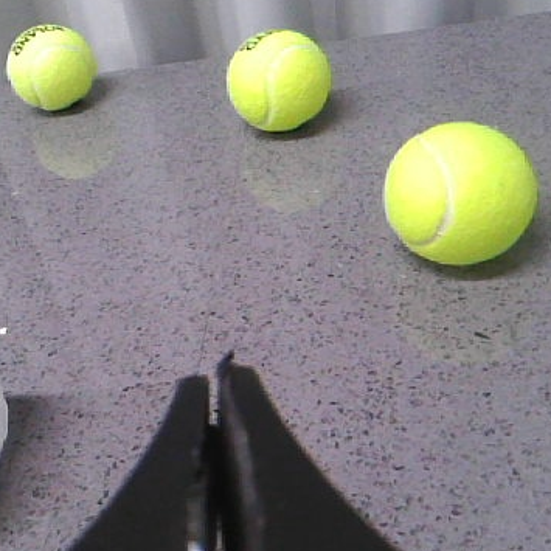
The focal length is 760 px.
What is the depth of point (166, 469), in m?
0.085
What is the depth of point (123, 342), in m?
0.367
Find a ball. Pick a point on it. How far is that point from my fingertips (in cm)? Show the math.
Where the fingertips would meet: at (224, 429), depth: about 11.7 cm
Ball: at (460, 194), depth: about 33.3 cm
Forward = object depth - fingertip depth = 33.3 - 11.7 = 21.6 cm
Right of the fingertips: about 10.8 cm
Down from the fingertips: about -4.3 cm
Total distance = sqrt(forward^2 + right^2 + down^2) = sqrt(21.6^2 + 10.8^2 + (-4.3)^2) = 24.5 cm
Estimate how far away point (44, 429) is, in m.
0.331
